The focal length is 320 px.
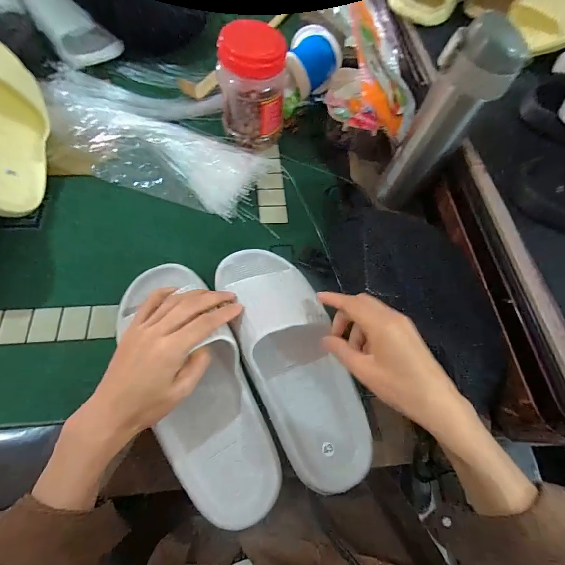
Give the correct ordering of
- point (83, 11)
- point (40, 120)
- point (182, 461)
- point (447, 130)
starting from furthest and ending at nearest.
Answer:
point (83, 11), point (40, 120), point (447, 130), point (182, 461)

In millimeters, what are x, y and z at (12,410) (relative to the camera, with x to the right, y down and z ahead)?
(-280, 132, 334)

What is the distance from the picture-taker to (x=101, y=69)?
1.863 ft

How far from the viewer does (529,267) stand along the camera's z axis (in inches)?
12.75

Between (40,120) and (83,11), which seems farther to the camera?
(83,11)

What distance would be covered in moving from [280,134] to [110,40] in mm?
367

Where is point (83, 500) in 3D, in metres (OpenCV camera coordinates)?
(-0.152, 0.167, 0.246)

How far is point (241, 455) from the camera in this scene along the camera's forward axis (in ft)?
1.016

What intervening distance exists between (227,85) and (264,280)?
0.285 meters

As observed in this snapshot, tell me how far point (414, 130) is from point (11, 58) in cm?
53.7

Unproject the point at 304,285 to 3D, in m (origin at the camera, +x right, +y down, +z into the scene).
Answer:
(0.025, 0.003, 0.369)

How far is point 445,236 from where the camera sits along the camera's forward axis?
43.7 cm

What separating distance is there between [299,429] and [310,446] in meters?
0.019

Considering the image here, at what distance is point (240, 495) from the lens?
0.963 feet

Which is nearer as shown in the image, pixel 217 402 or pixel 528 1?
pixel 217 402

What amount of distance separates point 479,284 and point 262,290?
10.13 inches

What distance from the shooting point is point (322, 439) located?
1.066 ft

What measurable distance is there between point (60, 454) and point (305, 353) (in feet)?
0.764

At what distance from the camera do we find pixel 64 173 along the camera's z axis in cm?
43.6

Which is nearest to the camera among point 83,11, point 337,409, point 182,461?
point 182,461

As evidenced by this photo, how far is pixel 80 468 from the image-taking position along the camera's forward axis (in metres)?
0.246

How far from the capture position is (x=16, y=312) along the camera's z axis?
0.363m
